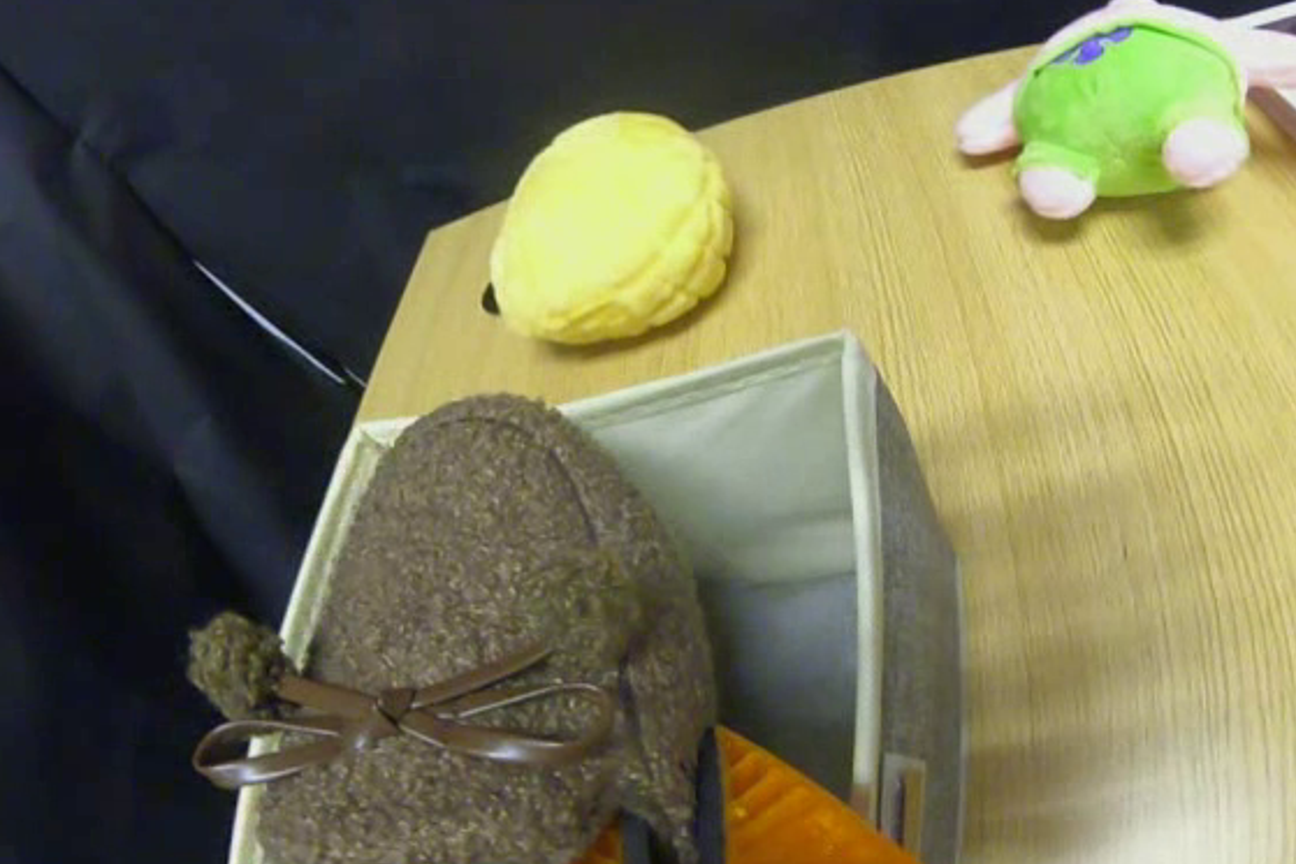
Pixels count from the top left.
true distance the brown fuzzy shoe at 497,709 to the yellow knitted ball at 620,228 - 351 millimetres
the yellow knitted ball at 620,228 real width - 140 millimetres
depth at the storage box at 763,448 - 230 millimetres
nearer the camera, the yellow knitted ball at 620,228 or the brown fuzzy shoe at 497,709 - the brown fuzzy shoe
